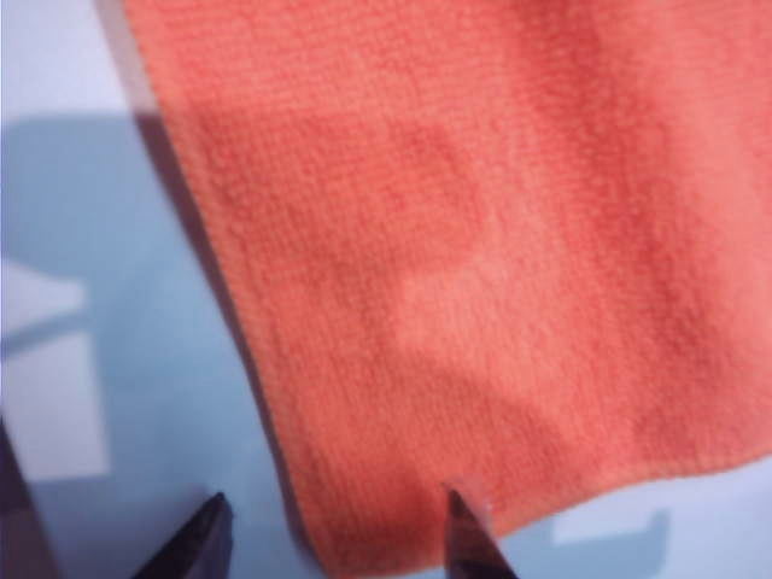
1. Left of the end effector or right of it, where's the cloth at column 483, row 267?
Should be right.
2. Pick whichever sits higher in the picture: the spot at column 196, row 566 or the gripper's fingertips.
In the picture, the gripper's fingertips appear higher than the spot at column 196, row 566.
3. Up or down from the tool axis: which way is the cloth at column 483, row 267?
It's up.
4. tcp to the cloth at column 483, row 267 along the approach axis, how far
The cloth at column 483, row 267 is 1.2 inches ahead.
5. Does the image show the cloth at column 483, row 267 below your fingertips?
No.
